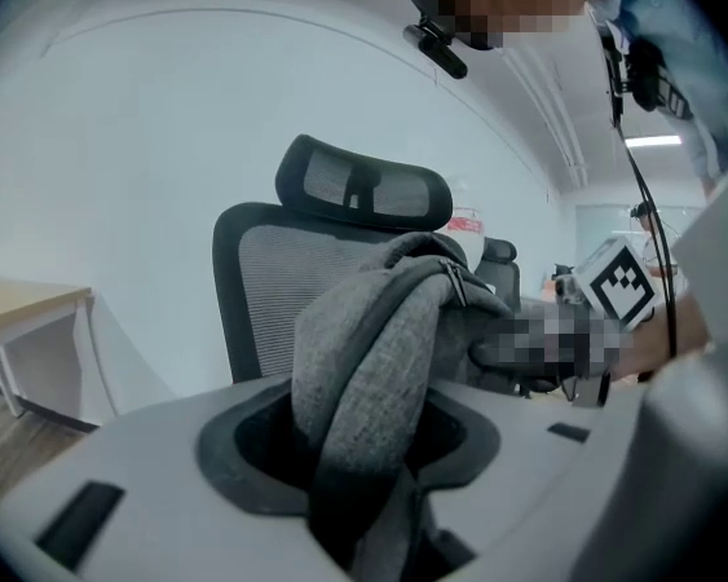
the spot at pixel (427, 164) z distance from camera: 33.2 inches
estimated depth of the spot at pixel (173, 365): 18.2 inches
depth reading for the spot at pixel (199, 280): 19.2 inches
